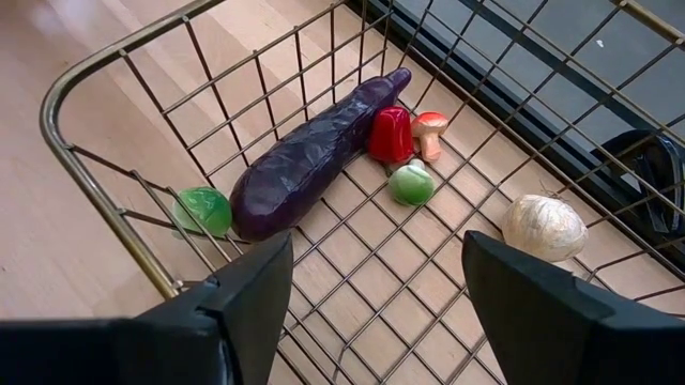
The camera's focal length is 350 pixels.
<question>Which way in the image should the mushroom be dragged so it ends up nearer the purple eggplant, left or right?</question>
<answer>Left</answer>
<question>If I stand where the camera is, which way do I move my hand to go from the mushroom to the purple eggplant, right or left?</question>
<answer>Left</answer>
